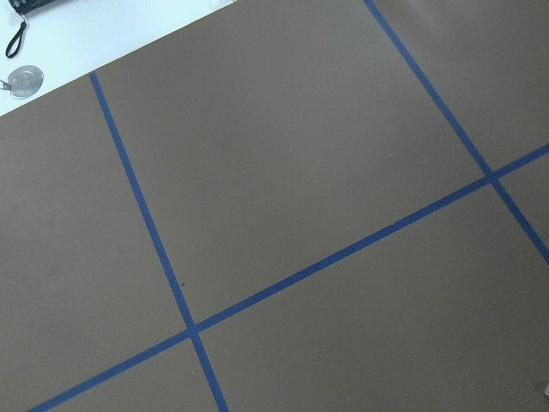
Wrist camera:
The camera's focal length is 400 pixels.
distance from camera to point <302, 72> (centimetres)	54.9
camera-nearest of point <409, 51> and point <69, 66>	point <409, 51>
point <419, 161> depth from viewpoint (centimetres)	49.9
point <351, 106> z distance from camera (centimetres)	52.8
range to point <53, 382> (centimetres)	47.1
